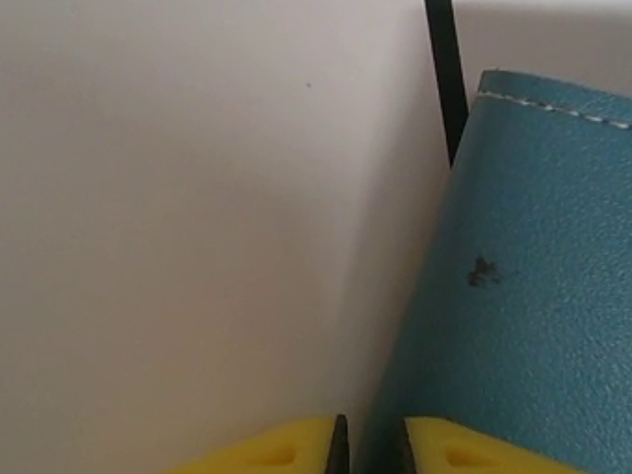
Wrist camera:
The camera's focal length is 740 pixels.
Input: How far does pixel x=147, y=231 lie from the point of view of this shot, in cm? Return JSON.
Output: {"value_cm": 9.4}
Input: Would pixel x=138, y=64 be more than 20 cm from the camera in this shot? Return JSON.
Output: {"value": false}
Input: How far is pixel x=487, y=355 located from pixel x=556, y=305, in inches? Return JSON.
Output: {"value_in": 0.4}
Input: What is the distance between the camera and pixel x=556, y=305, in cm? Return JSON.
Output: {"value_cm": 8.9}
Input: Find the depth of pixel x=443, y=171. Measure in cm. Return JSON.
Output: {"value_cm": 10.2}
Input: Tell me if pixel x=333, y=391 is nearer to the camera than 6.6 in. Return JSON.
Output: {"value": true}
